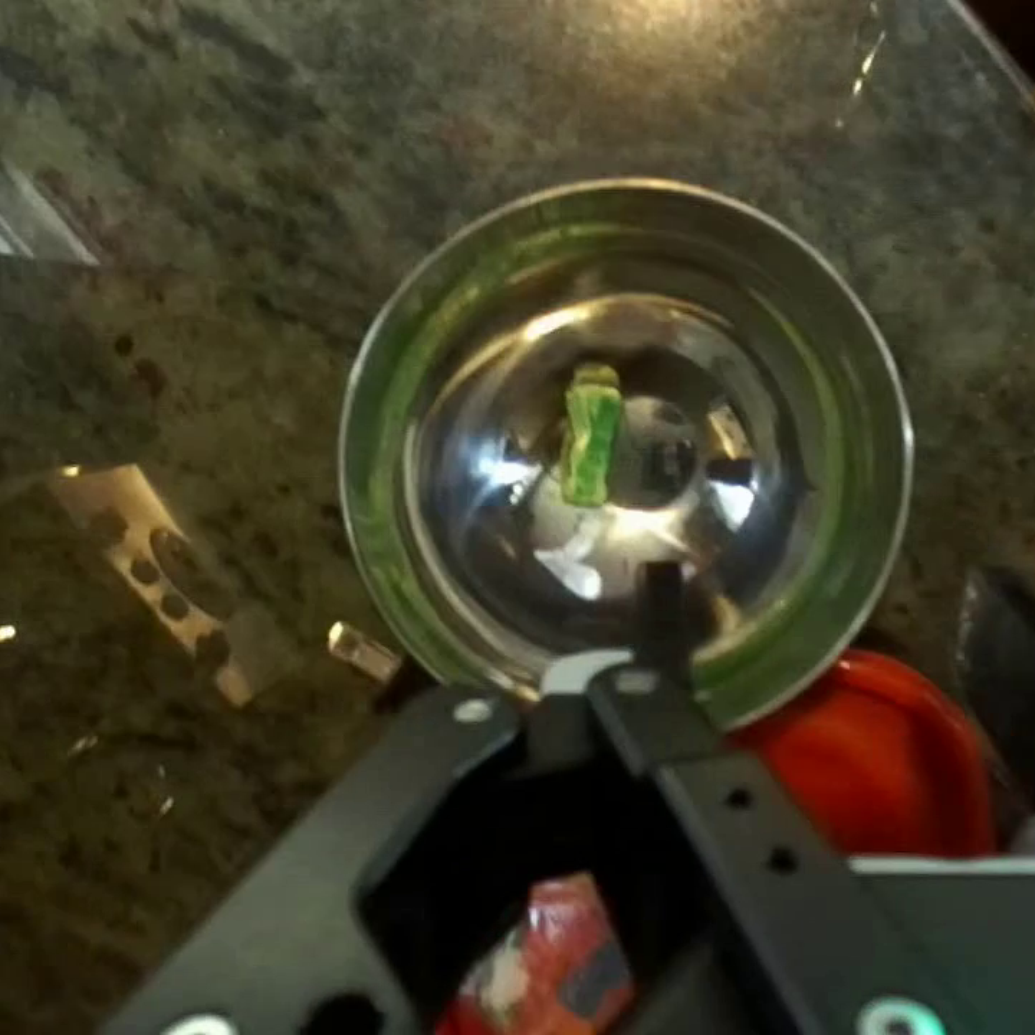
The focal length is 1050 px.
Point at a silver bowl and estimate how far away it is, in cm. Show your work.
Position in the image: (848, 433)
Edges: (343, 394), (910, 490)
Size in pixels = √((910 - 343)² + (490 - 394)²) = 575 px
True size ≈ 12.1 cm
Depth = focal length · true size / size in pixels = 1050 · 12.1 / 575 = 22.1 cm
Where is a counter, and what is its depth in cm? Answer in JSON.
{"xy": [233, 187], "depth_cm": 28.1}
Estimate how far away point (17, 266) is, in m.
0.291
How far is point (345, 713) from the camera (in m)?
0.302
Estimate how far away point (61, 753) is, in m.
0.313
